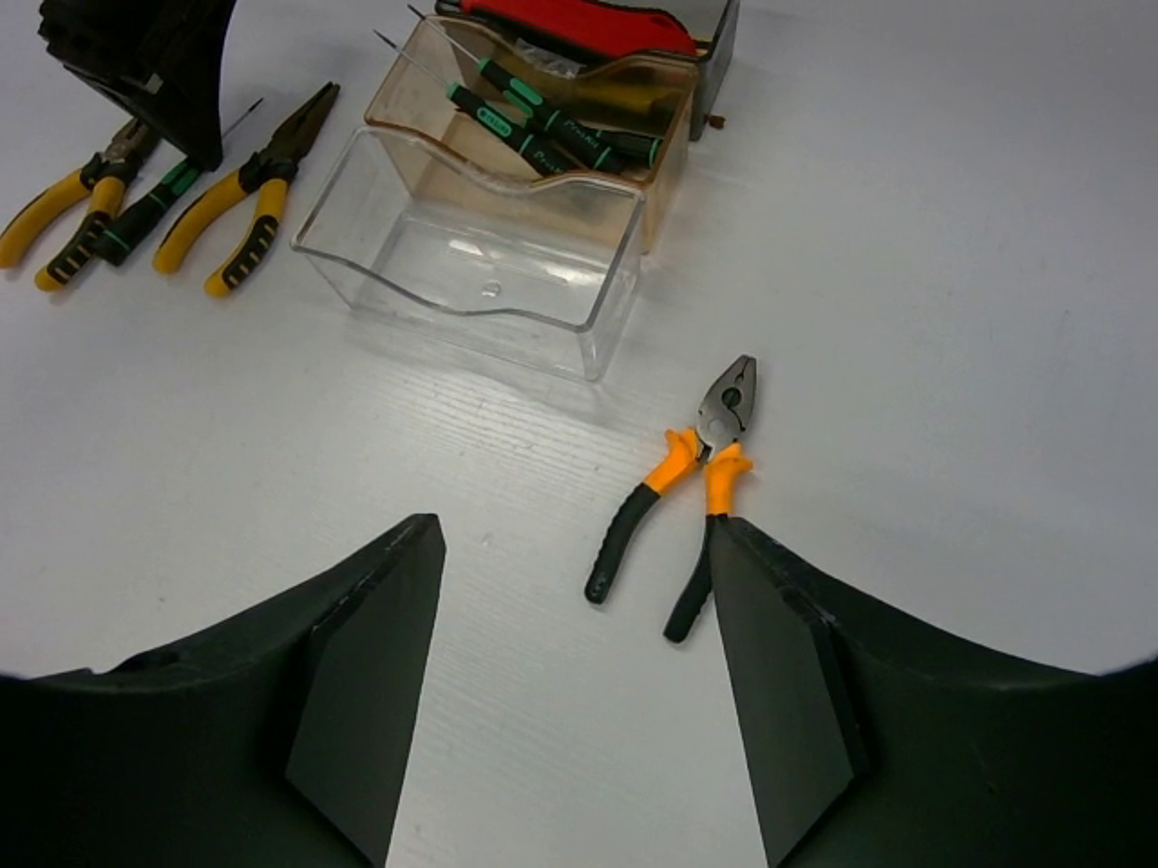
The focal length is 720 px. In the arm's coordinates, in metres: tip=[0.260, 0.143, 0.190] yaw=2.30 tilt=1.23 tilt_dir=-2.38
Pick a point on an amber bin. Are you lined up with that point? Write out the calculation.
Amber bin: at (637, 94)
Spot straight below the gripper: (623, 628)
Gap right in the picture ≈ 0.018 m
Gap up in the picture ≈ 0.286 m
Picture right, in the arm's axes = (cos(yaw), sin(yaw)) = (cos(2.30), sin(2.30)) = (-0.666, 0.746)
Picture up, in the arm's axes = (-sin(yaw), cos(yaw)) = (-0.746, -0.666)
Move = gap right × picture right + gap up × picture up = 0.018 × (-0.666, 0.746) + 0.286 × (-0.746, -0.666) = (-0.225, -0.177) m
Target = tip + move = (0.260, 0.143) + (-0.225, -0.177) = (0.035, -0.034) m
Distance to move = √((-0.225)² + (-0.177)²) = 0.286 m
Lined up (within 0.02 m)? 0.286 ≥ 0.02, so no
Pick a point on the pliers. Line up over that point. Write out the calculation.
Pliers: at (710, 447)
Spot straight below the gripper: (623, 628)
Gap right in the picture ≈ 0.044 m
Gap up in the picture ≈ 0.084 m
Picture right, in the arm's axes = (cos(yaw), sin(yaw)) = (cos(2.30), sin(2.30)) = (-0.666, 0.746)
Picture up, in the arm's axes = (-sin(yaw), cos(yaw)) = (-0.746, -0.666)
Move = gap right × picture right + gap up × picture up = 0.044 × (-0.666, 0.746) + 0.084 × (-0.746, -0.666) = (-0.092, -0.023) m
Target = tip + move = (0.260, 0.143) + (-0.092, -0.023) = (0.168, 0.120) m
Distance to move = √((-0.092)² + (-0.023)²) = 0.095 m
Lined up before the move (within 0.02 m)? 0.095 ≥ 0.02, so no
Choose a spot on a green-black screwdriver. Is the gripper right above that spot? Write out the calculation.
Green-black screwdriver: at (147, 212)
Spot straight below the gripper: (623, 628)
Gap right in the picture ≈ -0.282 m
Gap up in the picture ≈ 0.248 m
Picture right, in the arm's axes = (cos(yaw), sin(yaw)) = (cos(2.30), sin(2.30)) = (-0.666, 0.746)
Picture up, in the arm's axes = (-sin(yaw), cos(yaw)) = (-0.746, -0.666)
Move = gap right × picture right + gap up × picture up = -0.282 × (-0.666, 0.746) + 0.248 × (-0.746, -0.666) = (0.003, -0.376) m
Target = tip + move = (0.260, 0.143) + (0.003, -0.376) = (0.263, -0.233) m
Distance to move = √(0.003² + (-0.376)²) = 0.376 m
Lined up (within 0.02 m)? 0.376 ≥ 0.02, so no
